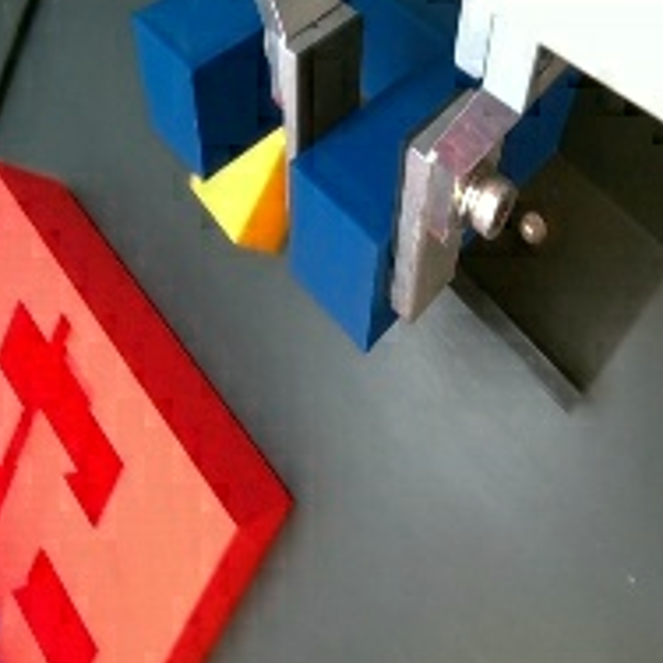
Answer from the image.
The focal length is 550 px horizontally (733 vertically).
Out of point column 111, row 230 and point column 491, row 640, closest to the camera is point column 491, row 640.
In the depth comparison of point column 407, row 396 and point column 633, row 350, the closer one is point column 633, row 350.
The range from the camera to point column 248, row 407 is 12.0 inches.
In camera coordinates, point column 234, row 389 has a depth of 12.2 inches.
